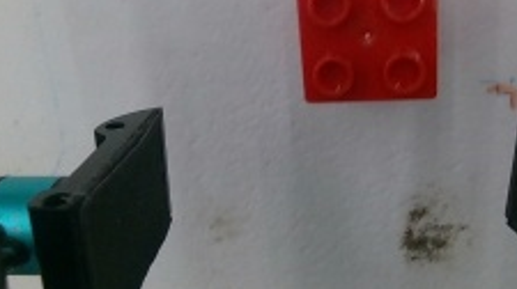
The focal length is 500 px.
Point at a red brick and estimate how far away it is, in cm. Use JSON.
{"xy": [366, 30], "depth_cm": 11.2}
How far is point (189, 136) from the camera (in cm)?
17.5
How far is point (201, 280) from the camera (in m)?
0.193
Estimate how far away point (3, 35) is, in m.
0.176
